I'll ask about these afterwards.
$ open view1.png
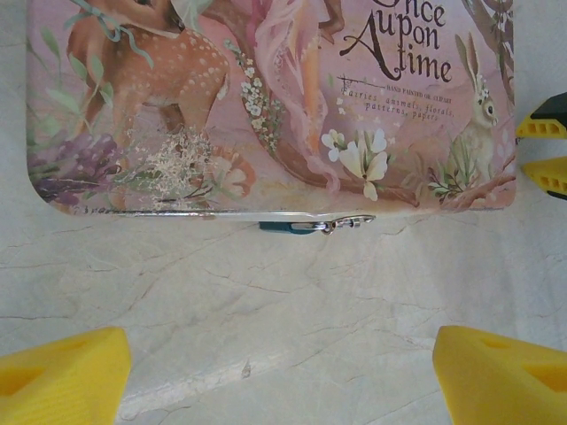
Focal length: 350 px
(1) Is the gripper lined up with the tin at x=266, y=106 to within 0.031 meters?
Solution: No
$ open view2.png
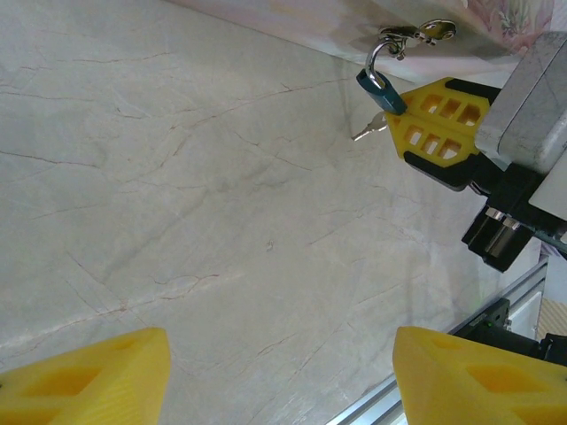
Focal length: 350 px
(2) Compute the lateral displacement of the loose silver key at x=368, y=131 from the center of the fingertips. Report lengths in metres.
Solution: Right: 0.065 meters
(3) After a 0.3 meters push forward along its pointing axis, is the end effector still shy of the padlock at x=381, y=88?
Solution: No
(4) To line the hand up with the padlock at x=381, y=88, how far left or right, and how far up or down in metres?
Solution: Right: 0.054 meters / up: 0.051 meters
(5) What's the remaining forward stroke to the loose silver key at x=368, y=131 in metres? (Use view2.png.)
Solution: Approx. 0.187 meters
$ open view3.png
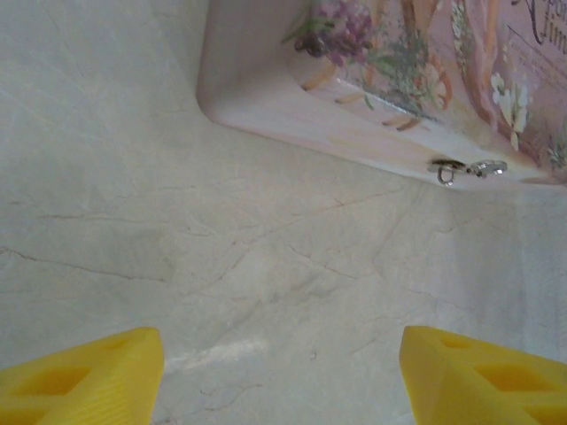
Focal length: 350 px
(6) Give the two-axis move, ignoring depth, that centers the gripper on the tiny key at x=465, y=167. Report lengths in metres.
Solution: Right: 0.091 meters / up: 0.018 meters
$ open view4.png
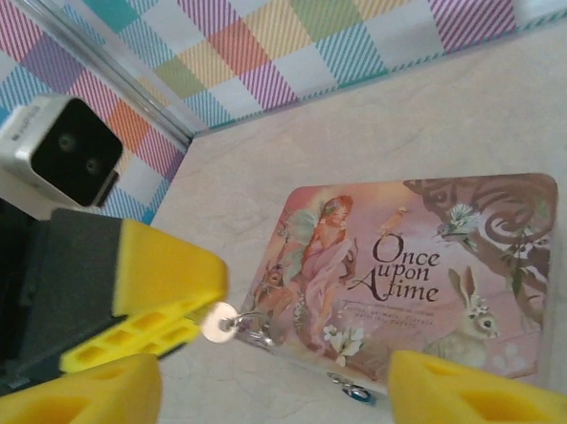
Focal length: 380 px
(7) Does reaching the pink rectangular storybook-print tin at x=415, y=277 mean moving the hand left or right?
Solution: Right
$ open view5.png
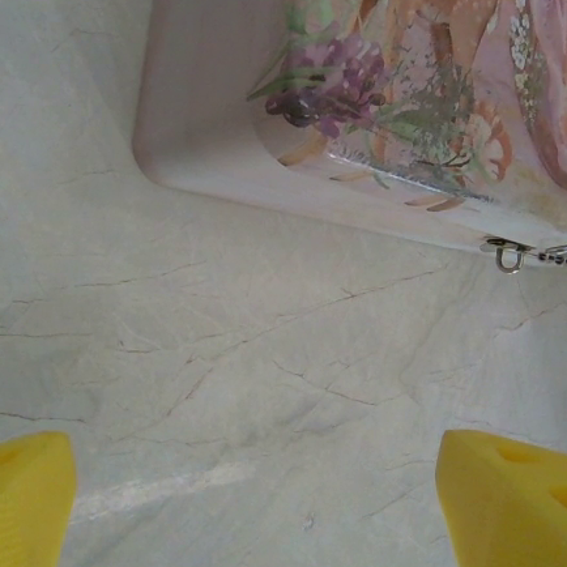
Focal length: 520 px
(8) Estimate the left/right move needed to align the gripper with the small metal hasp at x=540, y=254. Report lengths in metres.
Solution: Right: 0.093 meters
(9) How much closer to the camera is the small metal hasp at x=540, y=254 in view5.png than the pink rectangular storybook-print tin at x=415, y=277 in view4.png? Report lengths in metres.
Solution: 0.122 meters
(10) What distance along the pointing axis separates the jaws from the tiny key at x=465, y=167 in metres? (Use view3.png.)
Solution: Approx. 0.094 meters
